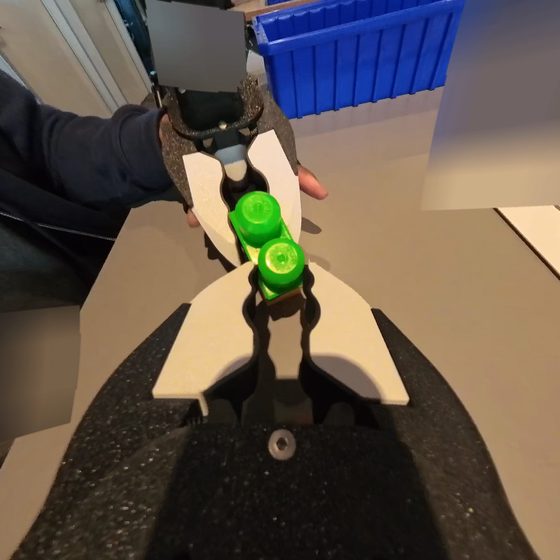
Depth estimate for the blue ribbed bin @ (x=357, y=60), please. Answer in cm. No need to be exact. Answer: Roughly 35 cm.
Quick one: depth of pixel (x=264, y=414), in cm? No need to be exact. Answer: It's 15 cm away.
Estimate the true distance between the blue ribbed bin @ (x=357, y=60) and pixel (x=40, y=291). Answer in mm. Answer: 496 mm
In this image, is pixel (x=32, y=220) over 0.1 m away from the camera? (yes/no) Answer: yes
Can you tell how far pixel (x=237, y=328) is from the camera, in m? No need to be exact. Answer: Its depth is about 0.08 m.
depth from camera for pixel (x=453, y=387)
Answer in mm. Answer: About 147 mm.
